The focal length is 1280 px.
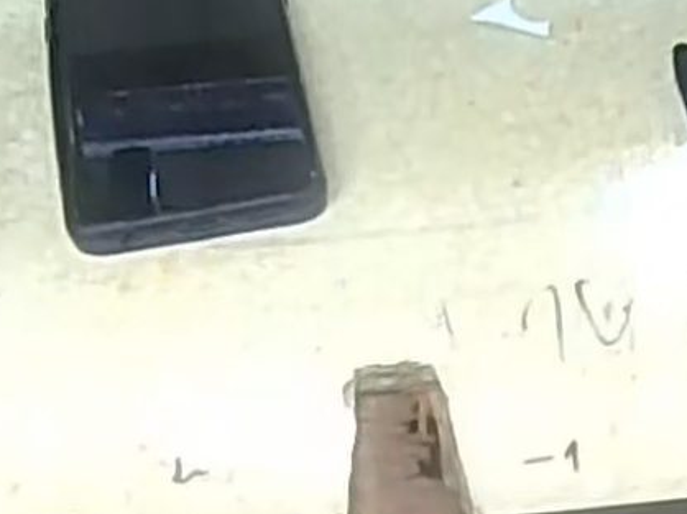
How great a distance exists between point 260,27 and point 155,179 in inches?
2.70

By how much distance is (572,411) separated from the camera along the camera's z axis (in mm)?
333

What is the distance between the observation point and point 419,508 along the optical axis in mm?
328

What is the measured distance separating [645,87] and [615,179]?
0.041m

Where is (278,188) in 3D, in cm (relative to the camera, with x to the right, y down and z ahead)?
(-1.9, -2.0, 38.3)

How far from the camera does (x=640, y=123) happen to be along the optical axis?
0.399m

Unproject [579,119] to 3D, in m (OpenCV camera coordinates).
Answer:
(0.074, -0.043, 0.402)

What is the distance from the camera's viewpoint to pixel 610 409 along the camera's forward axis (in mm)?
333

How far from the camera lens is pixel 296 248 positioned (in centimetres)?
37.3

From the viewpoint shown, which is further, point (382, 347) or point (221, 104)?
point (221, 104)

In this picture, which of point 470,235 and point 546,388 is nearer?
point 546,388

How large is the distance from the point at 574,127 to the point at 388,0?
85mm

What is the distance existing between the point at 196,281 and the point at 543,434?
0.109 metres

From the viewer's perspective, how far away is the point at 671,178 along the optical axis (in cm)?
38.3

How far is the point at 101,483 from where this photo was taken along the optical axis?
12.92 inches

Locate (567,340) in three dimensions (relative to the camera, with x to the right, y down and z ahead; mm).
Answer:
(62, 23, 348)

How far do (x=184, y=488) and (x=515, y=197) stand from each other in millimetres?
132

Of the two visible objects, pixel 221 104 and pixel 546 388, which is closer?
pixel 546 388

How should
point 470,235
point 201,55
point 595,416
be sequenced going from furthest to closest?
point 201,55 → point 470,235 → point 595,416

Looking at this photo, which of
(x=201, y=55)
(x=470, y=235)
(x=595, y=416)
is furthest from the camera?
(x=201, y=55)

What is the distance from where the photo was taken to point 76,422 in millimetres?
341

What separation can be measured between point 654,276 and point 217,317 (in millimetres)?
124

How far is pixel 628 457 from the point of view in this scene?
32.3cm
